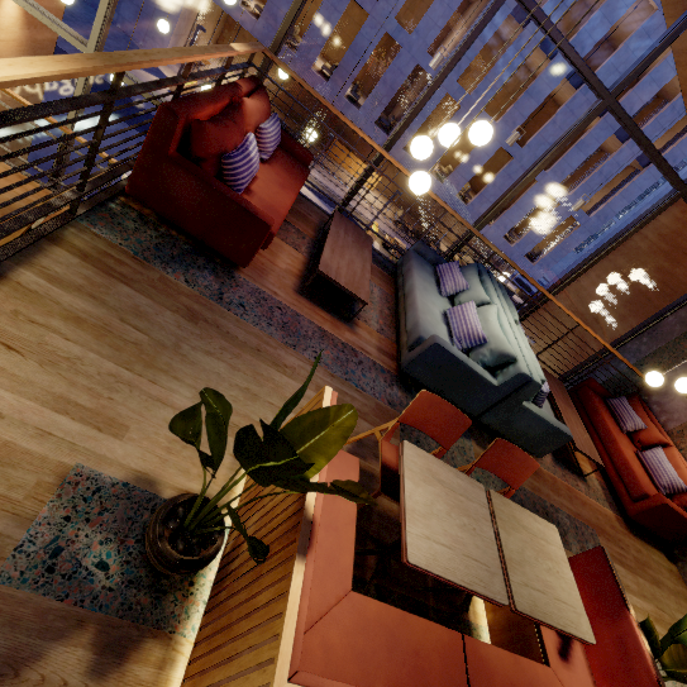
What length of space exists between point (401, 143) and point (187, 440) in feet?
76.3

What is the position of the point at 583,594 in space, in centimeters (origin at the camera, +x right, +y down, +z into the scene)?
(163, 169, 271)

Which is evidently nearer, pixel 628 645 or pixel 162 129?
pixel 628 645

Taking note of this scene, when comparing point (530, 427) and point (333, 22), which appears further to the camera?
point (333, 22)

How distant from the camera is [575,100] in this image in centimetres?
1934

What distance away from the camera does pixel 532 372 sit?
4.03 metres

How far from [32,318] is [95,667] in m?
1.65

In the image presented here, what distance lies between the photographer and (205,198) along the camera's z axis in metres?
3.10

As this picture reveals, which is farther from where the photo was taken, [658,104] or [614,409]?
[658,104]

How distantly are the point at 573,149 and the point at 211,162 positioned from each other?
77.9 feet

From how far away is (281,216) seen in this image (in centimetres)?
369

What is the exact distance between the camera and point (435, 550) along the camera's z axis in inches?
72.9

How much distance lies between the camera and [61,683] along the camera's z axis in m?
1.49

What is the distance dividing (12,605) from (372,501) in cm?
136

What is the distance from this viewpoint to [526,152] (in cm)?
2100

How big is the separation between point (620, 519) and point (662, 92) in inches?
1174

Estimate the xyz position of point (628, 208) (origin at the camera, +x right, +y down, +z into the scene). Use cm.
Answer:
(3633, -1729, 4953)

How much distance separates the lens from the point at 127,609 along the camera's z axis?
1.72 meters

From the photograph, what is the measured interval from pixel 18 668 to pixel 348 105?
23258 mm

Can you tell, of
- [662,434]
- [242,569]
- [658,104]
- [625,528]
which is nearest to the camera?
[242,569]

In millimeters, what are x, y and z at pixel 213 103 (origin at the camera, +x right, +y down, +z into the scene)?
(-1065, -1981, 3321)

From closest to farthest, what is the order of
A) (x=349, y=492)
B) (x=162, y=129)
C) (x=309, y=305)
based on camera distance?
(x=349, y=492), (x=162, y=129), (x=309, y=305)

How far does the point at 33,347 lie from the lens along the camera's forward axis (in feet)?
6.99
